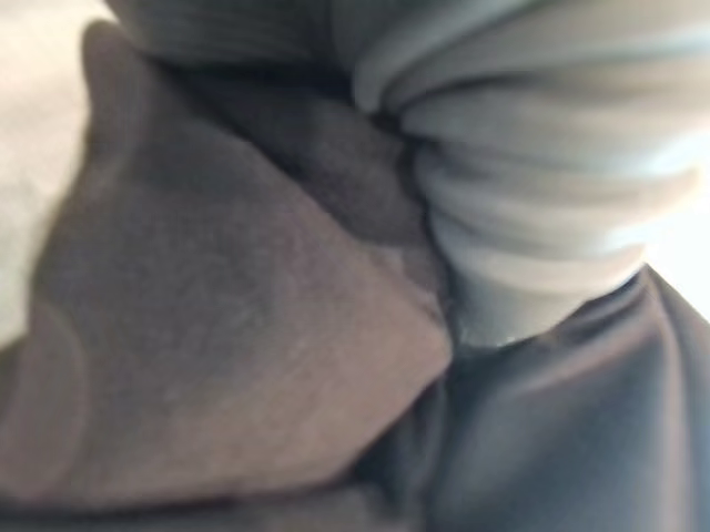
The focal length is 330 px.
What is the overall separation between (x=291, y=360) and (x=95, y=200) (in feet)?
0.251

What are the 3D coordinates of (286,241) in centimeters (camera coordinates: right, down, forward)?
(-1.6, -0.7, 6.9)

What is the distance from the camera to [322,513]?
0.072m

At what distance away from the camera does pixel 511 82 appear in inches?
2.78

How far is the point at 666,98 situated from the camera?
63mm

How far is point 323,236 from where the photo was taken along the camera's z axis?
72mm

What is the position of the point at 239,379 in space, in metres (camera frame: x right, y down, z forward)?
(-0.023, 0.019, 0.061)

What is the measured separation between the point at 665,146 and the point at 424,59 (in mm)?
53

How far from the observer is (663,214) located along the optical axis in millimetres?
61

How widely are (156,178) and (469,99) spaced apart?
0.254 ft

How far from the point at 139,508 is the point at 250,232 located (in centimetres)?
5.5

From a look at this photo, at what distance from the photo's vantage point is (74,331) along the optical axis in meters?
0.085

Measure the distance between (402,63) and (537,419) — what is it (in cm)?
9.1

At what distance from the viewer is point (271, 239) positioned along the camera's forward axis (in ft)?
0.224

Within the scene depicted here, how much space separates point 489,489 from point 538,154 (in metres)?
0.079

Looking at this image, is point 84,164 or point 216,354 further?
point 84,164

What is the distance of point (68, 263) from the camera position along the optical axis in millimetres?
88

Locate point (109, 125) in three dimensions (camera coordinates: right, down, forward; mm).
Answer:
(-63, -37, 83)

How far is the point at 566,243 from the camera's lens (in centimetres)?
7.2
